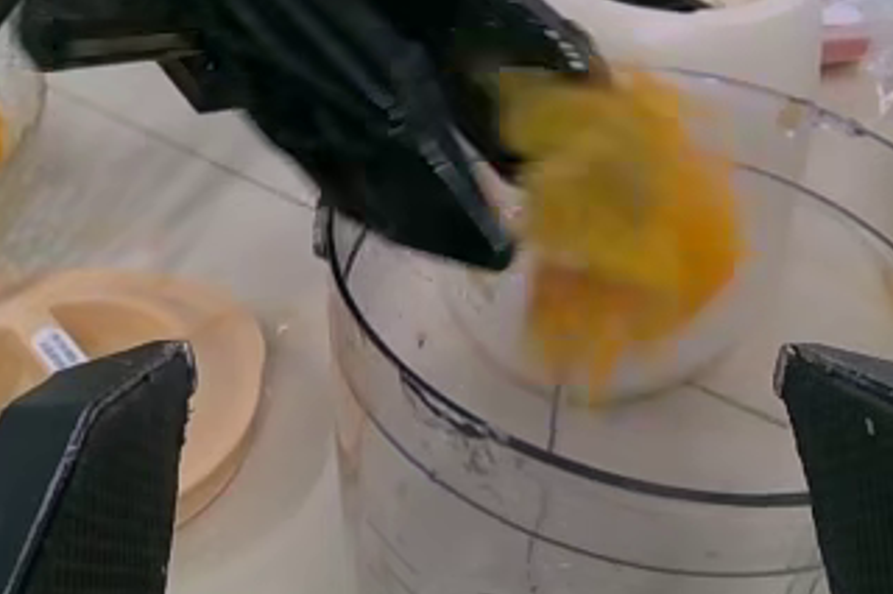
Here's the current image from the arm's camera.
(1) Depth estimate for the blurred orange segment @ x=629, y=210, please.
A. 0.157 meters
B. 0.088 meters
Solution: A. 0.157 meters
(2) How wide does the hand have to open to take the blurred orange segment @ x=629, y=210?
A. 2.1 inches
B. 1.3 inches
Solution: B. 1.3 inches
